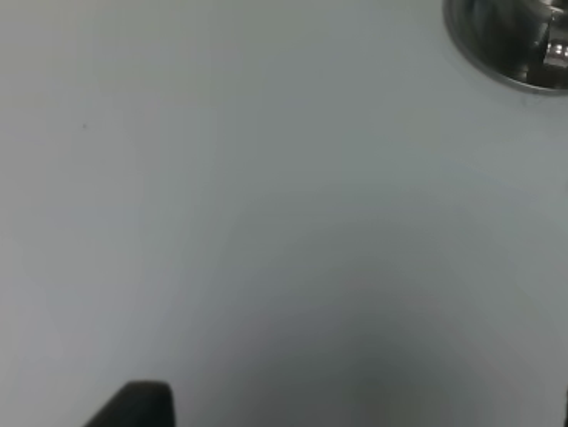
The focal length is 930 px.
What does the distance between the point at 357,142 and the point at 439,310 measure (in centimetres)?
9.3

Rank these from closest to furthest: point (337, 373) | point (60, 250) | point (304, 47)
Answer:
point (337, 373) → point (60, 250) → point (304, 47)

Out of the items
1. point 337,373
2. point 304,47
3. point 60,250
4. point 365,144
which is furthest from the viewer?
point 304,47

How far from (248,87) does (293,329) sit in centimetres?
13.0

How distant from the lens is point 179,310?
1.267 feet

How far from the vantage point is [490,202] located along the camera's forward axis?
0.419 meters

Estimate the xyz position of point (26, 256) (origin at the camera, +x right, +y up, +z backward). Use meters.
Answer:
(-0.106, -0.018, -0.399)

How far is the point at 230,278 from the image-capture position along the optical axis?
395mm

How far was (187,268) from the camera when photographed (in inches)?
15.64

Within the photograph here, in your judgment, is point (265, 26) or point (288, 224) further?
point (265, 26)

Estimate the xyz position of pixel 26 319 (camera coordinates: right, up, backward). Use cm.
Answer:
(-10.2, -4.2, -38.3)

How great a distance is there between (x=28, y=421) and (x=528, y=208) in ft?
0.747

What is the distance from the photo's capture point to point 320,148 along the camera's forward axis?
43.4 cm

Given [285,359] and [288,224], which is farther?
[288,224]

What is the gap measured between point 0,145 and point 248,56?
0.123 meters

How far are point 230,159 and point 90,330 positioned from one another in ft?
0.329

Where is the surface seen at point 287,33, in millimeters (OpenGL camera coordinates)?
(2, 92, -473)

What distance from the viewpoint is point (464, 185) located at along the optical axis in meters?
0.424

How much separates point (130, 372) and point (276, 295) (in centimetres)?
6.6

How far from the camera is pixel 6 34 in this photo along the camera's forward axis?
0.466 metres

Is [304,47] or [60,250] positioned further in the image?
[304,47]

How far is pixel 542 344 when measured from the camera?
1.250 feet

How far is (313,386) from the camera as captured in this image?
370 millimetres
